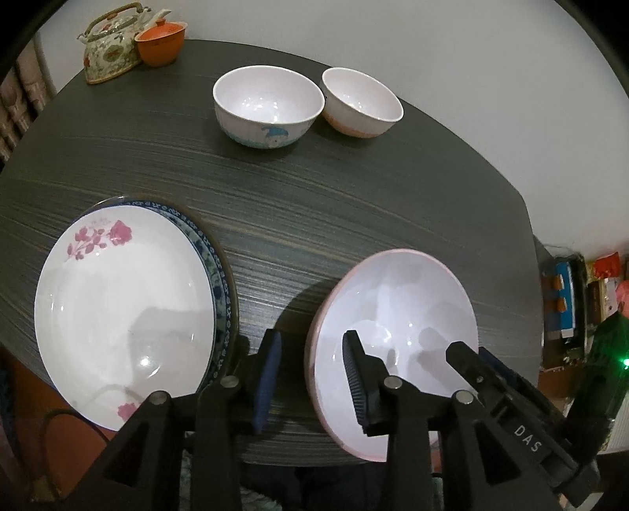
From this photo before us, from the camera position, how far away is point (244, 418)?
6.4 cm

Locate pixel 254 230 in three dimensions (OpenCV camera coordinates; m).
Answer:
(-0.049, -0.031, 0.210)

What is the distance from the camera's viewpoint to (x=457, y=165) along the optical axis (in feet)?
1.160

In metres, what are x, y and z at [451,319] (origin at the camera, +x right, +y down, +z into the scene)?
(0.111, 0.042, 0.163)

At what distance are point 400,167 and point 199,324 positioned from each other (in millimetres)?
298

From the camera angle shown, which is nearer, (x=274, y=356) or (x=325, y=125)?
(x=274, y=356)

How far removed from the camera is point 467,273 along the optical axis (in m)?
0.285

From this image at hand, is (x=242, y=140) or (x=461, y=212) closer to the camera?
(x=242, y=140)

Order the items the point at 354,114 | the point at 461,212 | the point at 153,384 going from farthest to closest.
1. the point at 461,212
2. the point at 354,114
3. the point at 153,384

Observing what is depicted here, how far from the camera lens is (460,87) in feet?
0.972

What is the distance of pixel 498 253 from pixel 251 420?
0.445m

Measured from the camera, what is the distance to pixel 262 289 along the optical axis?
0.199m

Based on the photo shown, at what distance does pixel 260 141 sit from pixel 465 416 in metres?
0.241

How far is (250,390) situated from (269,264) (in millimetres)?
140

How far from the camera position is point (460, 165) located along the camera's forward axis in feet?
1.179

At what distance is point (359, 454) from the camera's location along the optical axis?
104 millimetres

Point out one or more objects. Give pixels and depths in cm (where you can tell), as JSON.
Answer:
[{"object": "blue-patterned plate", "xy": [222, 283], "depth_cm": 15.9}, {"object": "large pink-rimmed bowl", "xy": [397, 315], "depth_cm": 17.7}, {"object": "orange lidded cup", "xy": [161, 41]}, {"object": "floral teapot", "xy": [112, 45]}, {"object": "dark wood-grain table", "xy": [315, 197], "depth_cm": 23.8}]

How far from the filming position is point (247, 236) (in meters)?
0.207
